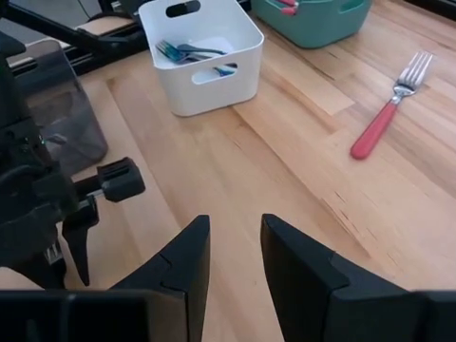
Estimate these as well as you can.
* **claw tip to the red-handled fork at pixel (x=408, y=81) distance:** 41 centimeters
